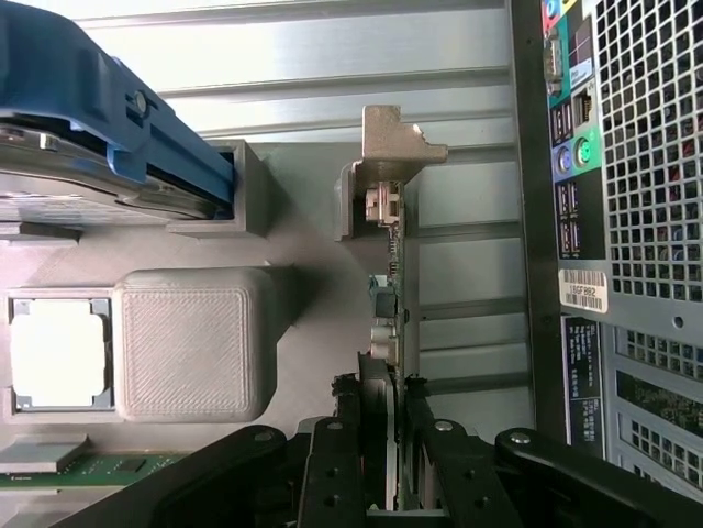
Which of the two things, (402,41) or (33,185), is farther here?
(402,41)

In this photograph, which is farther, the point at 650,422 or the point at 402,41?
the point at 402,41

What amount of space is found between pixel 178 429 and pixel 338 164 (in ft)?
0.52

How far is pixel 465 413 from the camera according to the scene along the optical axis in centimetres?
22.7

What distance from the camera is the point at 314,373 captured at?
0.22 meters

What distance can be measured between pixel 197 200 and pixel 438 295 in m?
0.13

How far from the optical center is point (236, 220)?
0.587 ft

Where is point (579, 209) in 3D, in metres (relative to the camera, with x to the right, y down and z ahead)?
(0.100, -0.026, 0.187)

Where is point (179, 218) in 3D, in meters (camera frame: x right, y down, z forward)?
(-0.069, -0.020, 0.173)

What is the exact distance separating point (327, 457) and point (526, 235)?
158 millimetres

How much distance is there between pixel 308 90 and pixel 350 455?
0.611 ft

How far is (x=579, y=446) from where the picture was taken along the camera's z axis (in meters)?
0.21

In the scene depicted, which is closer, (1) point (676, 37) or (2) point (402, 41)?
(1) point (676, 37)

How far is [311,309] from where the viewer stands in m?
0.22

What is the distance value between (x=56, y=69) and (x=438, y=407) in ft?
0.69

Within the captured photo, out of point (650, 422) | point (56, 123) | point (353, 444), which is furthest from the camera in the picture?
point (650, 422)

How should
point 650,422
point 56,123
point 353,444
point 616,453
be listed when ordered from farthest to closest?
point 616,453 > point 650,422 > point 353,444 > point 56,123

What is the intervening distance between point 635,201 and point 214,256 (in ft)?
0.60

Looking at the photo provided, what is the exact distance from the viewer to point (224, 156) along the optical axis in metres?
0.18

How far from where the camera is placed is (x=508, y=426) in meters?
0.23

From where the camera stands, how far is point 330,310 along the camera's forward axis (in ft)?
0.72

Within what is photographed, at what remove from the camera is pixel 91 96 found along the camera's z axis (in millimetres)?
73

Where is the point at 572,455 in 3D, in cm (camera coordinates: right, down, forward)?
(4.7, 4.0, 9.1)
